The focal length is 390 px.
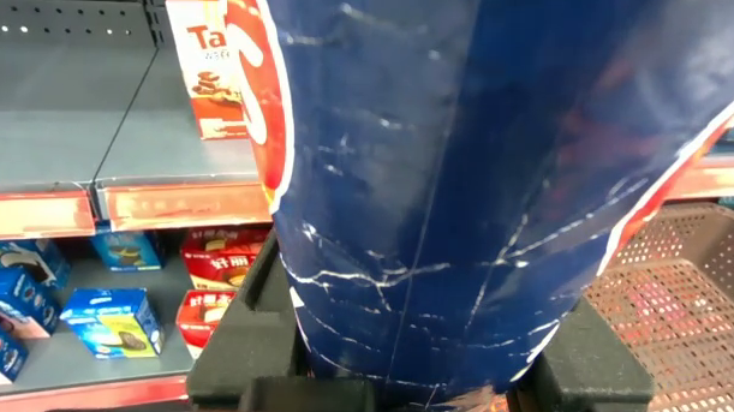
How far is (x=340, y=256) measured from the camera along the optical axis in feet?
0.182

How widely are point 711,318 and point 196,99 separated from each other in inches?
25.41

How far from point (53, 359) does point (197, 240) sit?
28.2cm

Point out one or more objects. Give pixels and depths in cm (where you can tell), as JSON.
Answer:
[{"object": "crinkled dark blue snack bag", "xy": [469, 157], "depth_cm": 4.2}, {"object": "mesh basket", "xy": [682, 288]}]

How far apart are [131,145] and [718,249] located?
0.724 meters

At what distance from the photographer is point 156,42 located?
52.6 cm

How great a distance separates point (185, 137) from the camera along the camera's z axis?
0.394 meters

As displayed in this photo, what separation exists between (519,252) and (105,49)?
0.619m

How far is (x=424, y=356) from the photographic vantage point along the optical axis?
66 millimetres

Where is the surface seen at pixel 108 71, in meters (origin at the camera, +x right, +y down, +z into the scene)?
(-0.312, -0.163, 0.473)

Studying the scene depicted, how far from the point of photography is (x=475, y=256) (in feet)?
0.166

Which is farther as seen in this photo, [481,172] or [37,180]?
[37,180]

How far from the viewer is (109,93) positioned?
0.440 m

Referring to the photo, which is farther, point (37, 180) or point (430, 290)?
point (37, 180)

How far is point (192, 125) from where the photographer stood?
0.408 metres

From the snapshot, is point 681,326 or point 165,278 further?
point 165,278

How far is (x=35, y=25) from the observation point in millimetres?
496

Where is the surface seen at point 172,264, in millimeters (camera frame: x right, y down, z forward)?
(-358, 109, 724)
